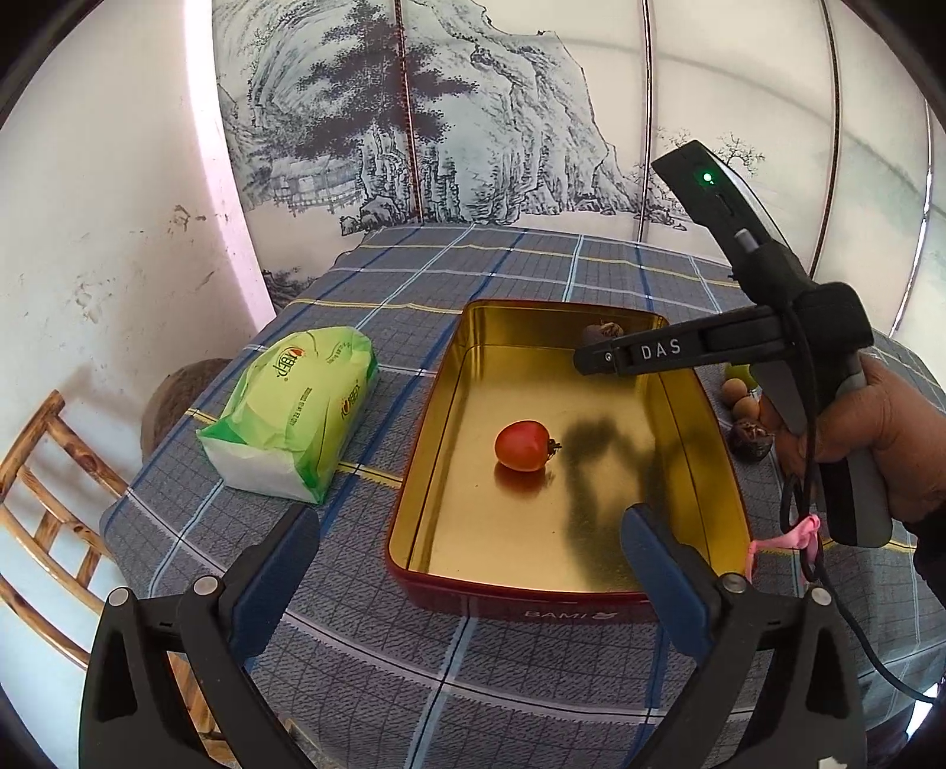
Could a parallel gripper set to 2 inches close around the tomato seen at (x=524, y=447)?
yes

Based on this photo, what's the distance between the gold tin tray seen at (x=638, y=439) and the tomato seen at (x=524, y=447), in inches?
3.8 inches

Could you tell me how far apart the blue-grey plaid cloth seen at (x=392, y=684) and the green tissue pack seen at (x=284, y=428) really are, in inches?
6.1 inches

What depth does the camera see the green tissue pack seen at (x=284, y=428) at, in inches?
7.7 inches

